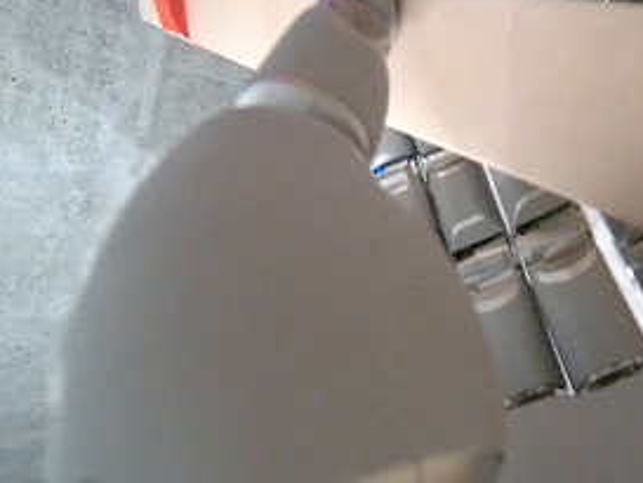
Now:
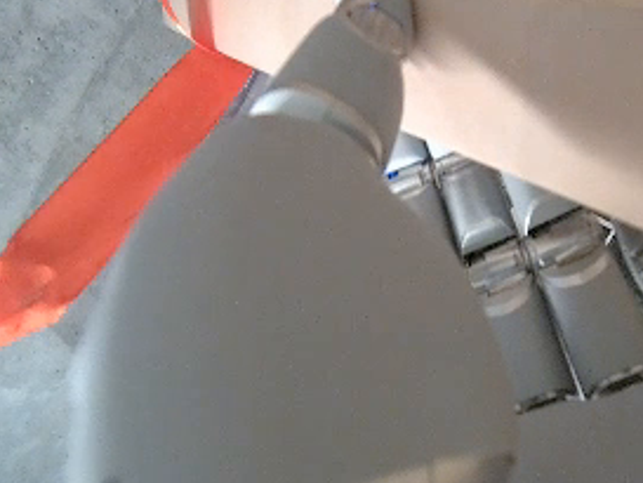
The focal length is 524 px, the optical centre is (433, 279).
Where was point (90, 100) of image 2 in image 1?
out of view
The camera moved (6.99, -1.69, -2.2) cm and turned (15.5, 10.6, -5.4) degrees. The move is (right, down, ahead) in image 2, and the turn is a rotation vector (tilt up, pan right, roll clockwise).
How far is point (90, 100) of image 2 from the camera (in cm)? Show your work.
In image 1: out of view, so can't triangulate
Estimated depth ≈ 87.2 cm
